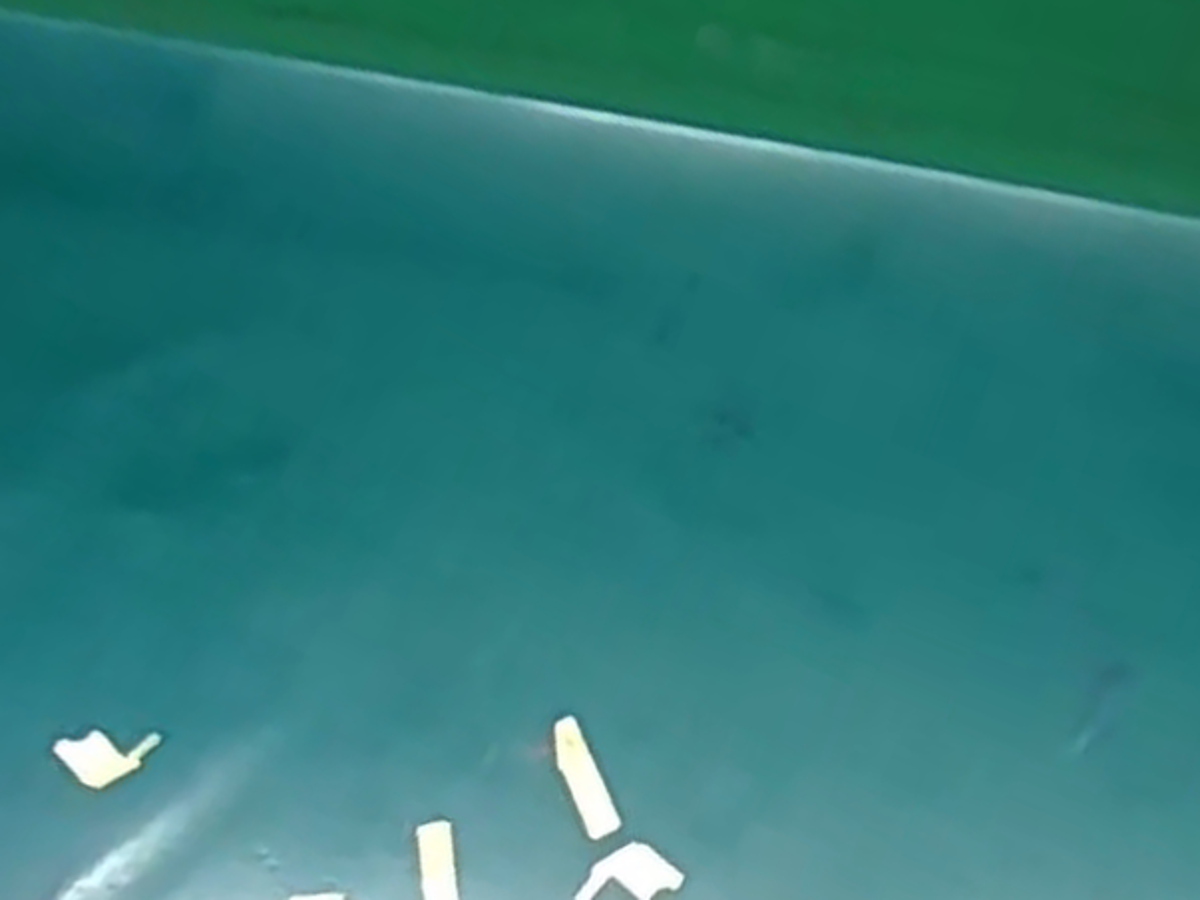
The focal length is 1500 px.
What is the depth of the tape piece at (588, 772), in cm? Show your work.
Endpoints: (556, 720), (608, 836)
Real size ≈ 2.2 cm
Apparent size = √((608 − 556)² + (836 − 720)²) = 127 px
Depth = focal length × real size ÷ apparent size = 1500 × 2.2 ÷ 127 = 26.0 cm
